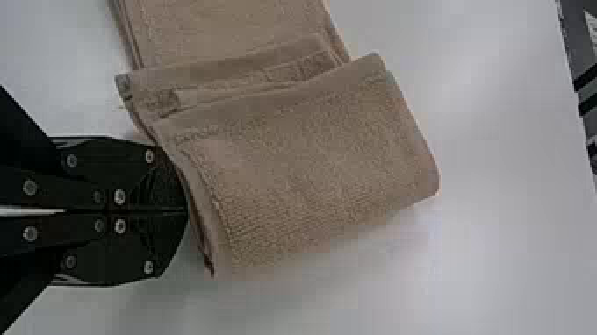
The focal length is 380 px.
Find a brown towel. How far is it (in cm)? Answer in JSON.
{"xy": [178, 30], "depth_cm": 28.1}
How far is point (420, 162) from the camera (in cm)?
28.2
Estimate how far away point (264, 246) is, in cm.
21.2
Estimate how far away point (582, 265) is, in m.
0.355
